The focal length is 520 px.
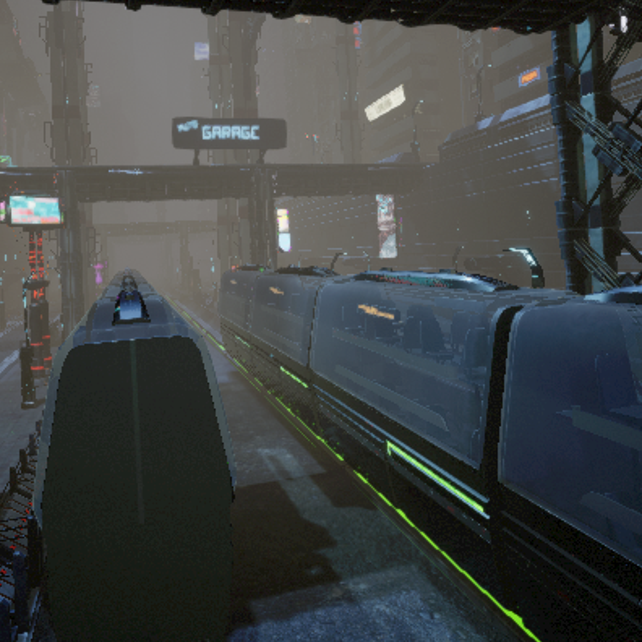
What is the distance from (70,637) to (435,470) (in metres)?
6.53

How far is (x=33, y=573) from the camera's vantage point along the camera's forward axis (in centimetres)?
968

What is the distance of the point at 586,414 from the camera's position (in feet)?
24.2

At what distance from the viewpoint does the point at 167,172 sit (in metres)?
33.4

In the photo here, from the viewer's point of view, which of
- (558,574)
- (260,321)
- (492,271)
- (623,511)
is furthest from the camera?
(492,271)

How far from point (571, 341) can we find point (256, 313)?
16677mm

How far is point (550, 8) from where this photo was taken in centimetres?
942

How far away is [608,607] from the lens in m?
7.22

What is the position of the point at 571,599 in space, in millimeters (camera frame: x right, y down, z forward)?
(3179, 3515, 7807)

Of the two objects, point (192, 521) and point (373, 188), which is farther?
point (373, 188)

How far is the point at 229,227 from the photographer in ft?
183

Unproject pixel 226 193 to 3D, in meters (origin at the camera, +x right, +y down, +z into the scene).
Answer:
(-6.85, -9.20, 35.63)

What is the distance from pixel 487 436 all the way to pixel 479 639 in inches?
156

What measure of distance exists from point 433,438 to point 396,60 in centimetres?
6415

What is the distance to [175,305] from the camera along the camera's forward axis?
7161 centimetres

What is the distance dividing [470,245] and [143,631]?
32.7 metres

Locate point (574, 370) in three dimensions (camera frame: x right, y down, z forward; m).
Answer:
(3.94, 0.68, 8.94)

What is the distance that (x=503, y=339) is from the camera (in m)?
8.97

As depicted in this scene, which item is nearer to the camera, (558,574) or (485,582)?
(558,574)

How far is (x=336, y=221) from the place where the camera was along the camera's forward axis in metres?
57.5

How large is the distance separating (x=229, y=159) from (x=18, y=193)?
34.5 metres

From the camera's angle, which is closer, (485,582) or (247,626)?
(485,582)

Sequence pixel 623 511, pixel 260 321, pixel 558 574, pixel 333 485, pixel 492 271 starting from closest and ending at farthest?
pixel 623 511 → pixel 558 574 → pixel 333 485 → pixel 260 321 → pixel 492 271
